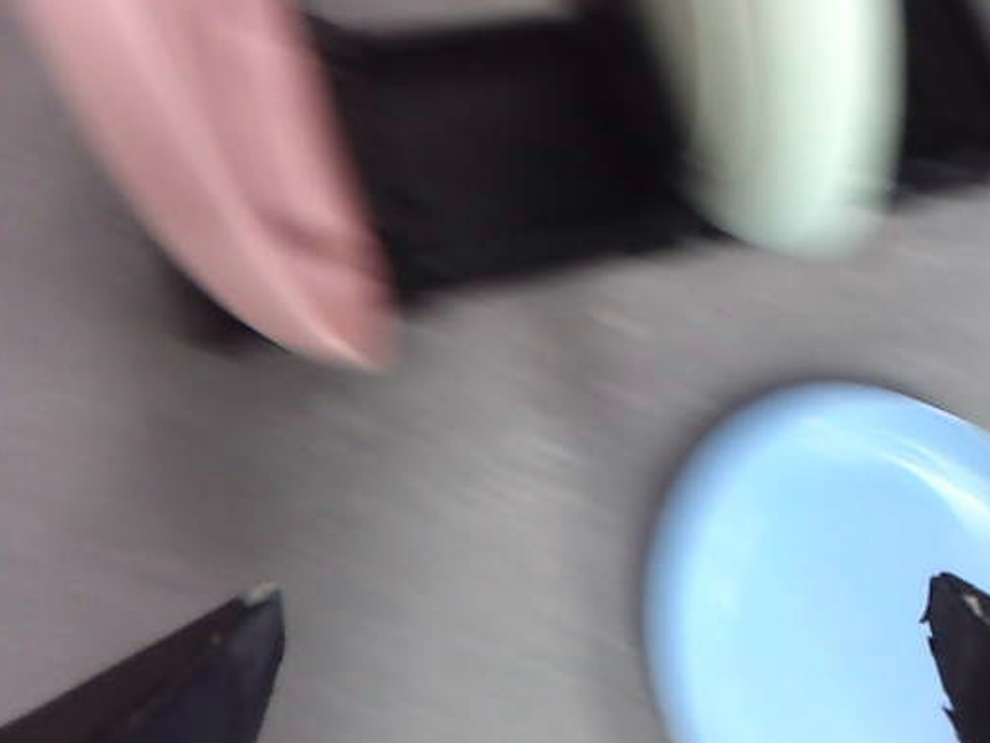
How should I move — left/right, up/down — so the gripper aims at the blue plate at (873, 607)? Just 0.113 m right and 0.146 m down.
Along the line the hand is pointing, how far ahead of the fingertips does the blue plate at (873, 607) lie? Roughly 0.215 m ahead of the tips.
